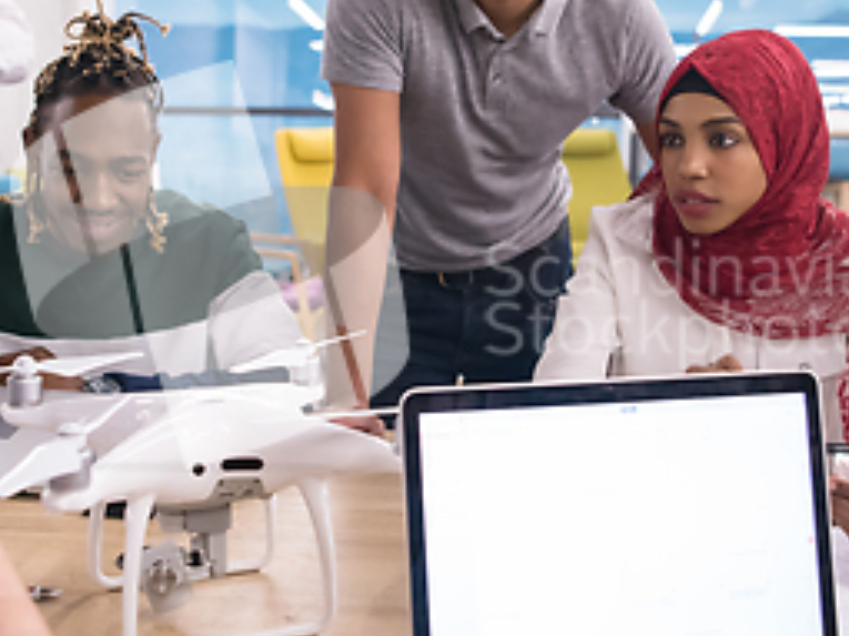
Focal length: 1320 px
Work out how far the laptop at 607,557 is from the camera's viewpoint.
approx. 96.5 cm
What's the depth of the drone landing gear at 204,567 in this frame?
approx. 112.3 cm
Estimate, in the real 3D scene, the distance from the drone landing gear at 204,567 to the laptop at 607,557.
approx. 36.0 cm
